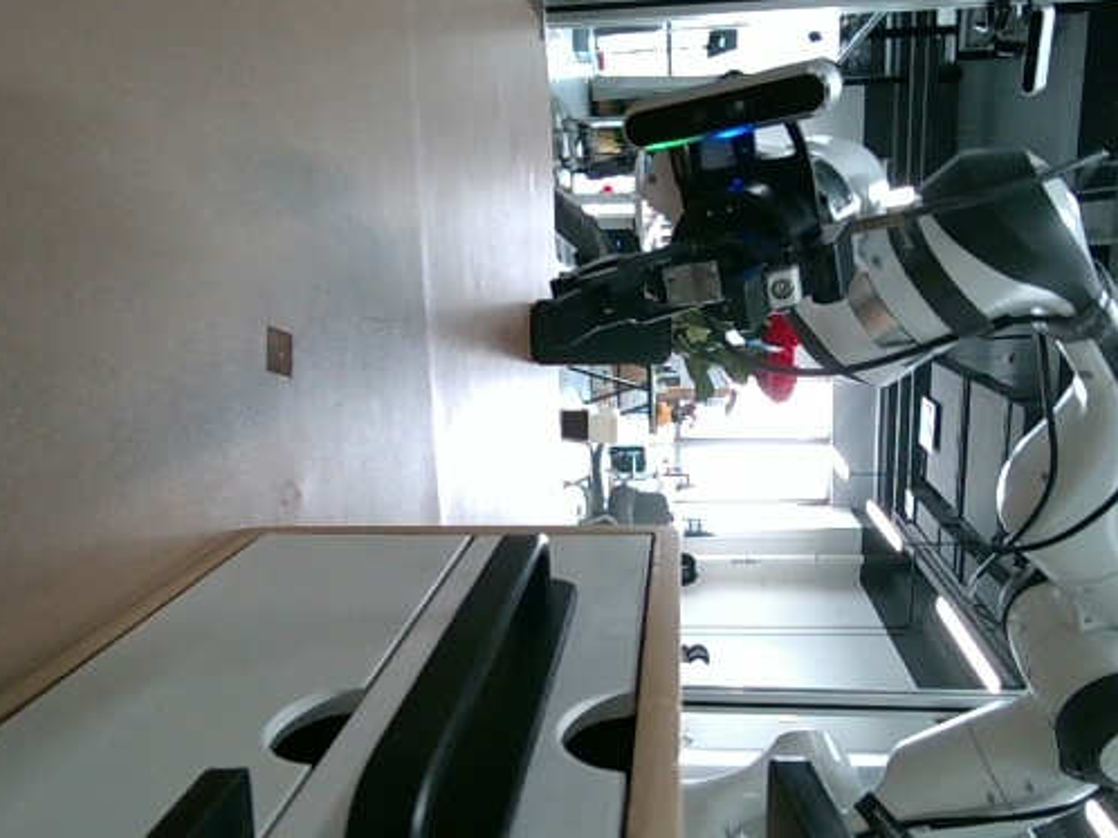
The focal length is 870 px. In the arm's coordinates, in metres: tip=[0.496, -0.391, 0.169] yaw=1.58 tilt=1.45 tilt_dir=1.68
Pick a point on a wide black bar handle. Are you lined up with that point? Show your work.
Wide black bar handle: at (441, 780)
Where the gripper would land, going straight down: (439, 779)
Offset right in the picture: about 0.000 m
Offset up in the picture: about 0.000 m
Picture right, in the arm's axes = (cos(yaw), sin(yaw)) = (cos(1.58), sin(1.58)) = (-0.009, 1.000)
Picture up, in the arm's axes = (-sin(yaw), cos(yaw)) = (-1.000, -0.009)
Move = offset right * picture right + offset up * picture up = 0.000 * (-0.009, 1.000) + 0.000 * (-1.000, -0.009) = (0.000, 0.000) m
New position = tip + move = (0.496, -0.391) + (0.000, 0.000) = (0.496, -0.391) m
Distance to move = sqrt(0.000^2 + 0.000^2) = 0.000 m
Lined up (within 0.02 m)? 0.000 < 0.02, so yes
